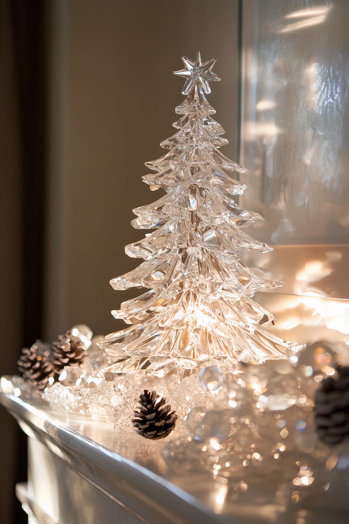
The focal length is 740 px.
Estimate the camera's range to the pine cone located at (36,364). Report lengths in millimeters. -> About 842 mm.
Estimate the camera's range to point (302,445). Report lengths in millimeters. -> About 569 mm.
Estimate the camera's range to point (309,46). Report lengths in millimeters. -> About 781 mm.
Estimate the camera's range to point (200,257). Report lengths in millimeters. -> About 732 mm.
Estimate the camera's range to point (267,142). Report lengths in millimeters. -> About 845 mm.
